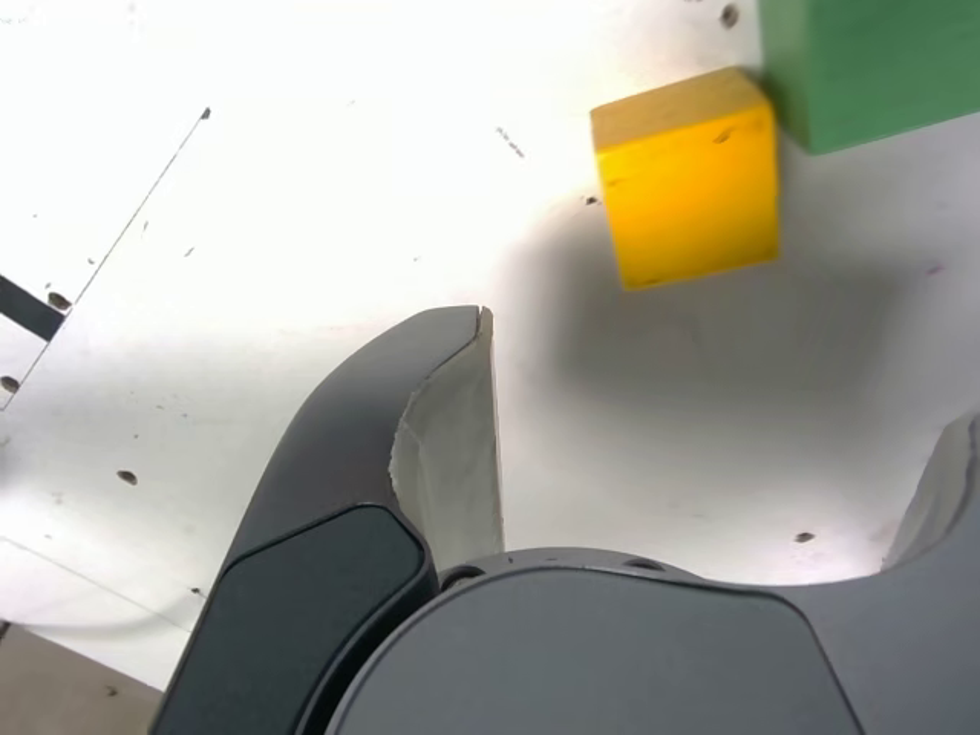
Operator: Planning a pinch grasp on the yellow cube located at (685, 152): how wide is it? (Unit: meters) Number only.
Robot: 0.040
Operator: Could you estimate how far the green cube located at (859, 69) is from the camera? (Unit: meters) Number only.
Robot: 0.126
